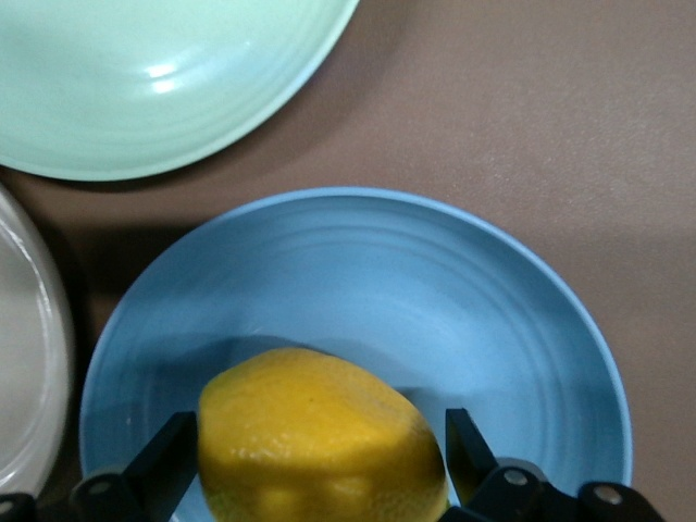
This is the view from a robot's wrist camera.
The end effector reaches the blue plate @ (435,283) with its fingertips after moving 42 millimeters to the right, 53 millimeters up and 4 millimeters back.
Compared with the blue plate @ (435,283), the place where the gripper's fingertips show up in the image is lower.
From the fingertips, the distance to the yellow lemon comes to 48 millimeters.
